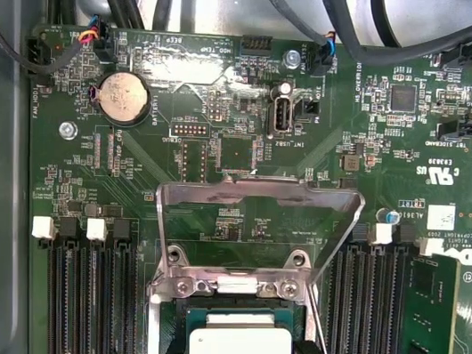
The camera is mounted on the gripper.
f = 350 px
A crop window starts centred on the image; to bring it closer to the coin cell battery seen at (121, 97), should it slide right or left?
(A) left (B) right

(A) left

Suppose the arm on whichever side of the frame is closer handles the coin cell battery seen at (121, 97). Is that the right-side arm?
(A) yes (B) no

(B) no

